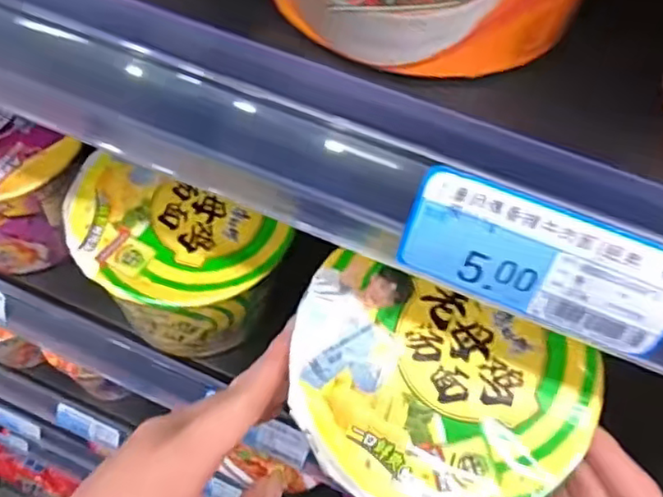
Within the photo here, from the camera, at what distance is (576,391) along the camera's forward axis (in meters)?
0.28

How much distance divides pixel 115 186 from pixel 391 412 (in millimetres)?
211

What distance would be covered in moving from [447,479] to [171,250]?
0.19 metres

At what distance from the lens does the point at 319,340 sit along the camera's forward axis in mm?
286

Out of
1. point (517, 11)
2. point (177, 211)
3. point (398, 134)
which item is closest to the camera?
point (517, 11)

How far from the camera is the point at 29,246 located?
0.43 meters

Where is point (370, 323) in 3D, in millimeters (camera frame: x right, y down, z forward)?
(18, 34, 290)

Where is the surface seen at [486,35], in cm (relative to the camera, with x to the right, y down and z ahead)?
(4.4, -6.1, 18.5)

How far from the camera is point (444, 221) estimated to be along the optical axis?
193 millimetres

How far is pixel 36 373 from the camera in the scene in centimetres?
69.8

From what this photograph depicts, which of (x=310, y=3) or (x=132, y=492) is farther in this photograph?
(x=132, y=492)

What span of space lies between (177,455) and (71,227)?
157 millimetres

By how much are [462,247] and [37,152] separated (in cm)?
29.7

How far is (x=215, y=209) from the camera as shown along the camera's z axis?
1.220ft

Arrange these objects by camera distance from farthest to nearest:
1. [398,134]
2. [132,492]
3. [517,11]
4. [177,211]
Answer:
[177,211]
[132,492]
[398,134]
[517,11]

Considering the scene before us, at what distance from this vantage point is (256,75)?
20.3cm

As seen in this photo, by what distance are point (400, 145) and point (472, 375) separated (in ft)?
0.41

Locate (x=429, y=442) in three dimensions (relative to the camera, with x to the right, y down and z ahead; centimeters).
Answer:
(4.2, 8.4, 27.5)

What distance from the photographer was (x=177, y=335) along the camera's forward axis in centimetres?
38.9

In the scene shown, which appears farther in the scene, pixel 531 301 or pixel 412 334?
pixel 412 334

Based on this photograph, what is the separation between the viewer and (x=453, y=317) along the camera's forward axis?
0.956ft
